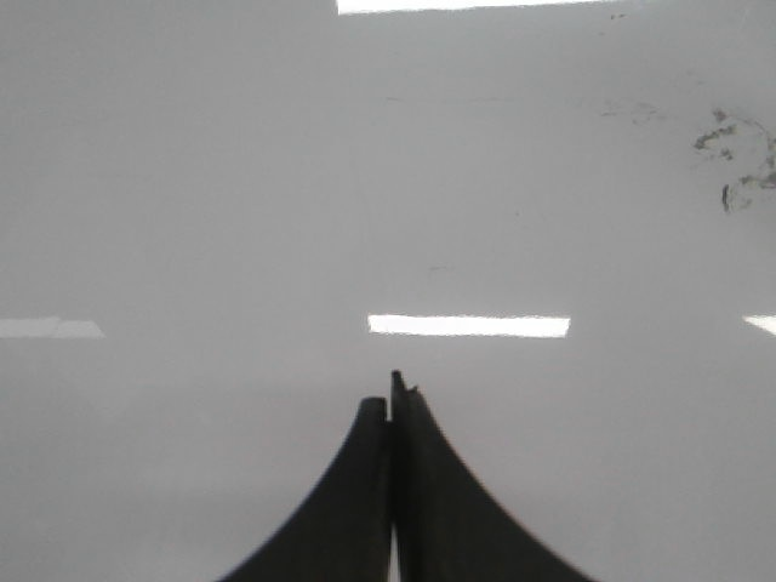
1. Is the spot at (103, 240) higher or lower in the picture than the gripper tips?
higher
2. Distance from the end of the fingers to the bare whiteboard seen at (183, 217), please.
10.4 inches
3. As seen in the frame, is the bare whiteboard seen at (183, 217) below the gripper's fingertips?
no
